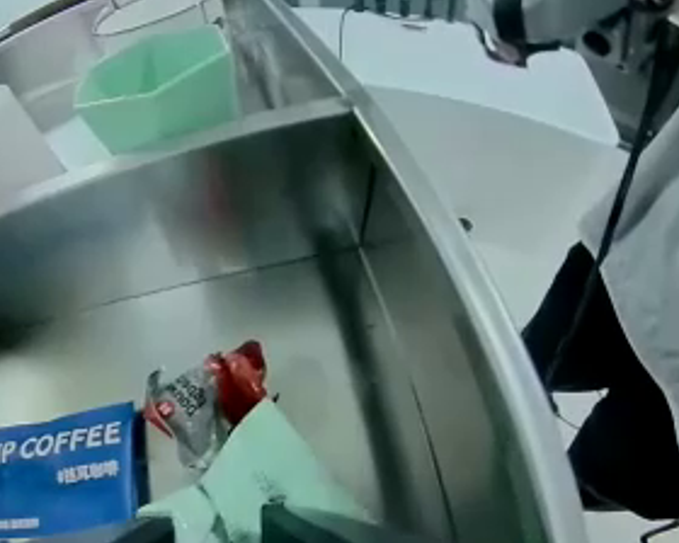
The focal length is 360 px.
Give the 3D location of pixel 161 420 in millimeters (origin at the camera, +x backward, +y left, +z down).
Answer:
(-116, 64, 55)

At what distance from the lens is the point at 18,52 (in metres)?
0.271

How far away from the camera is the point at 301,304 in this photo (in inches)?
6.60

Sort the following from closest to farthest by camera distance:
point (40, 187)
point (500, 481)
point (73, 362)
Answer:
point (500, 481)
point (40, 187)
point (73, 362)

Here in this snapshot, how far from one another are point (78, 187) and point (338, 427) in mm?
135

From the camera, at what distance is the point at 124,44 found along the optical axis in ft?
0.530

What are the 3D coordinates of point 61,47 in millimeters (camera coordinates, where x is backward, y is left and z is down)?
(-292, 265, -257)

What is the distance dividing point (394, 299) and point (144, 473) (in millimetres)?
125

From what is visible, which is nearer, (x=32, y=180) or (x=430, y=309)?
(x=430, y=309)

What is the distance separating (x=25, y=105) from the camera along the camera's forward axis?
0.309m

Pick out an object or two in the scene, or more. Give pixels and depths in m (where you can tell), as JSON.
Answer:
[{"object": "blue drip coffee box", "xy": [44, 469], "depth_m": 0.104}, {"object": "pale green packet", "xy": [243, 473]}]

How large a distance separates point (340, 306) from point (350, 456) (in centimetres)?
6.5

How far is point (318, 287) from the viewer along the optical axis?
6.80 inches

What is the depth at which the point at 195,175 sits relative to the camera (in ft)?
0.416

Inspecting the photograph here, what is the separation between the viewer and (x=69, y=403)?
0.436 feet

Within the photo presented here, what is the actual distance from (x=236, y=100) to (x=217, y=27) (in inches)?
1.38

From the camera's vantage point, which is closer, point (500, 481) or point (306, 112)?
point (500, 481)

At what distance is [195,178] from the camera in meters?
0.127
